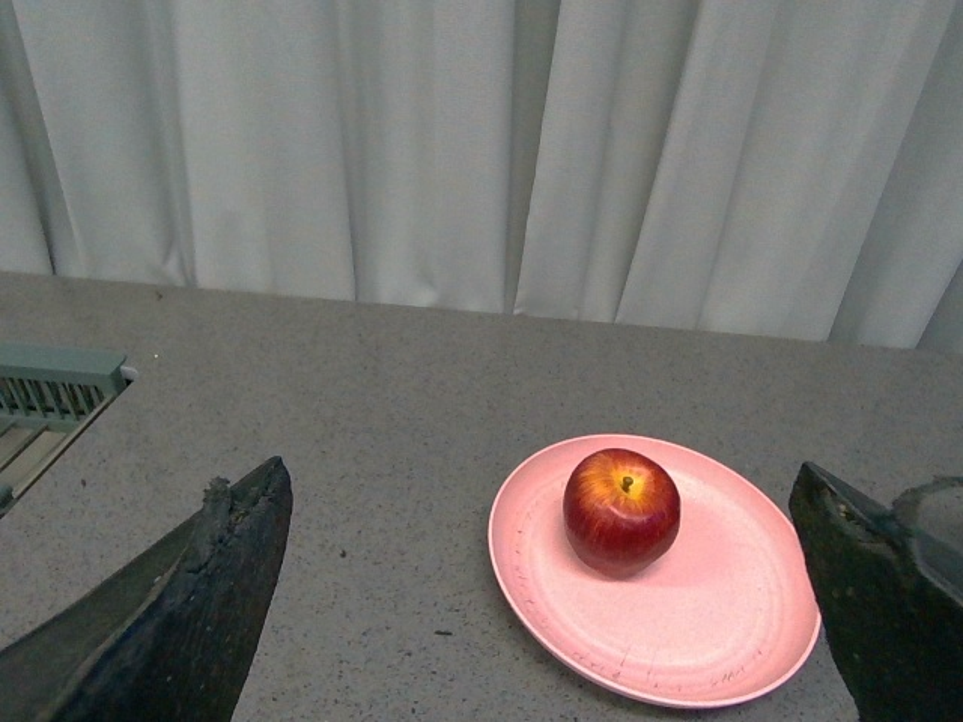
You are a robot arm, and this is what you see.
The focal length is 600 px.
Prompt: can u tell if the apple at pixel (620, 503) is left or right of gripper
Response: right

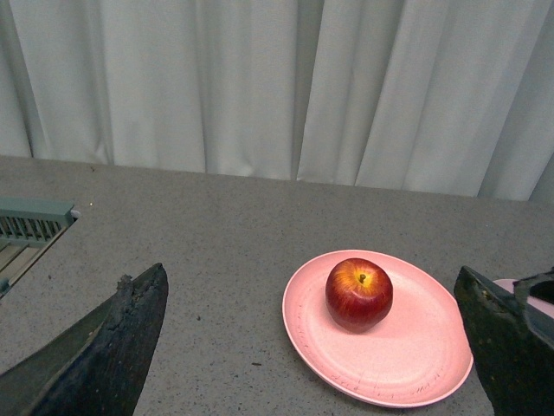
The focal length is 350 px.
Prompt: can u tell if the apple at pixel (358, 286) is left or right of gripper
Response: right

